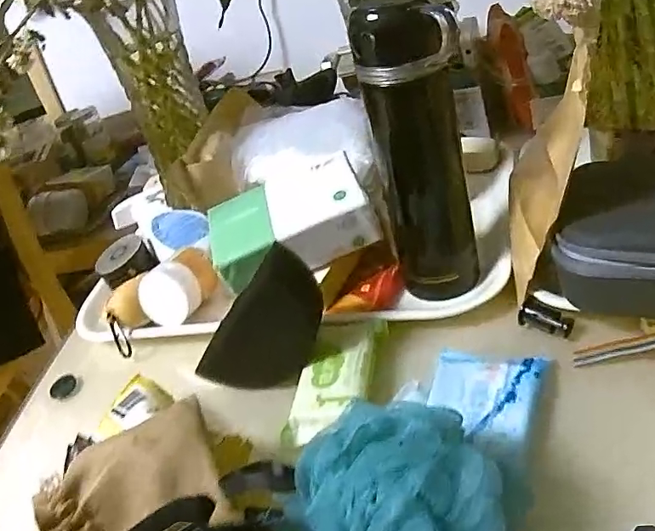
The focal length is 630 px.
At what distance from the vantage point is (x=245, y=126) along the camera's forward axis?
70.7 centimetres

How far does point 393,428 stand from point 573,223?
0.209 m

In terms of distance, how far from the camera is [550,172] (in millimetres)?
460

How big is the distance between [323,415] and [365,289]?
14.3 centimetres

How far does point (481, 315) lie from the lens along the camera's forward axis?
491 mm

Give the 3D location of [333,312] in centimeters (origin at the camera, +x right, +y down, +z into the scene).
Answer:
(0.5, 3.9, 53.2)

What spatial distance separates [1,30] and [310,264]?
0.693 metres

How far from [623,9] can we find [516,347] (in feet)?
1.046

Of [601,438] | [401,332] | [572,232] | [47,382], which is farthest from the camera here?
[47,382]

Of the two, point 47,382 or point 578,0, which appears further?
point 47,382

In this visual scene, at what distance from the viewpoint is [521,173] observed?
500 mm

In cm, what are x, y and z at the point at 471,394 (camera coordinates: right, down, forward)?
(9.5, 8.5, 41.1)

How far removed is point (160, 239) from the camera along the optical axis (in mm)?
654

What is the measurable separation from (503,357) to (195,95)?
0.440 m

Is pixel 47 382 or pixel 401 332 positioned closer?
pixel 401 332

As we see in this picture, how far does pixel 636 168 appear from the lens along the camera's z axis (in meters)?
0.464

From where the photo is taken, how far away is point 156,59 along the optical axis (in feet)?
2.089

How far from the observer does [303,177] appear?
54.9 centimetres

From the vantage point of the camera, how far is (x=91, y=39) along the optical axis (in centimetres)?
124.3

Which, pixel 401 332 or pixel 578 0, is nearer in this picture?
pixel 578 0

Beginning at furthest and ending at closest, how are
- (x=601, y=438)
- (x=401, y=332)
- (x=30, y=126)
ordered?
(x=30, y=126) → (x=401, y=332) → (x=601, y=438)

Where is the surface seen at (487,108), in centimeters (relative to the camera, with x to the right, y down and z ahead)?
(21.8, -22.7, 86.6)

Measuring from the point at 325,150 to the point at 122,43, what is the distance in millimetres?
250
